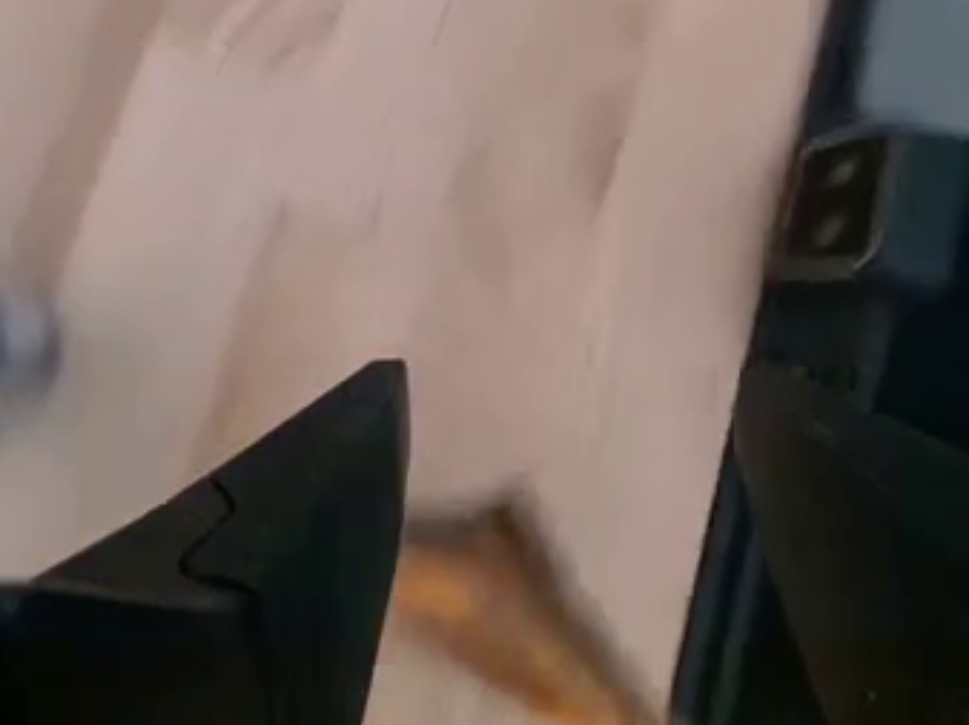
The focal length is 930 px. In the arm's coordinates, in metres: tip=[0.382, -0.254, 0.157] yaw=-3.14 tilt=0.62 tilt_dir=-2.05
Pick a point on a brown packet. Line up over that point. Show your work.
Brown packet: at (494, 597)
Where the gripper would land: (355, 423)
Error right in the image ≈ 0.040 m
Error up in the image ≈ -0.048 m
Image right, in the arm's axes = (cos(yaw), sin(yaw)) = (cos(-3.14), sin(-3.14)) = (-1.000, -0.002)
Image up, in the arm's axes = (-sin(yaw), cos(yaw)) = (0.002, -1.000)
Move = error right * image right + error up * image up = 0.040 * (-1.000, -0.002) + (-0.048) * (0.002, -1.000) = (-0.040, 0.048) m
Goal = tip + move = (0.382, -0.254) + (-0.040, 0.048) = (0.342, -0.206) m
Distance to move = sqrt((-0.040)^2 + 0.048^2) = 0.062 m
Lined up before moving (within 0.02 m)? 0.062 >= 0.02, so no
